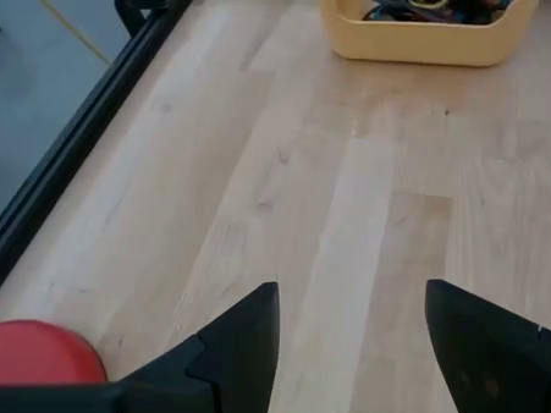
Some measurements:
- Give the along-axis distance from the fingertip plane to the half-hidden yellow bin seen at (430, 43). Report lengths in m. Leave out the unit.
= 0.299
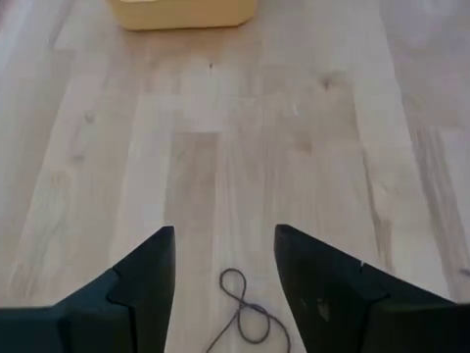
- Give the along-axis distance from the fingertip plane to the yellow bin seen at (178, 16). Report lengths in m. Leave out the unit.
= 0.321
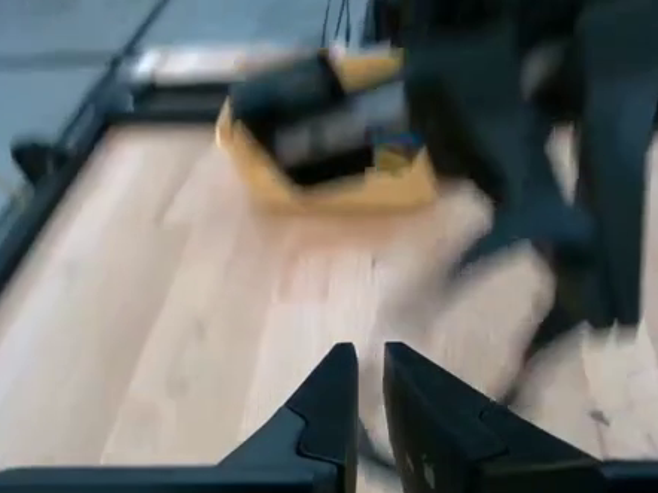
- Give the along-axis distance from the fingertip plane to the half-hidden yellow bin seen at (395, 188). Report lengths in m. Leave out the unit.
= 0.315
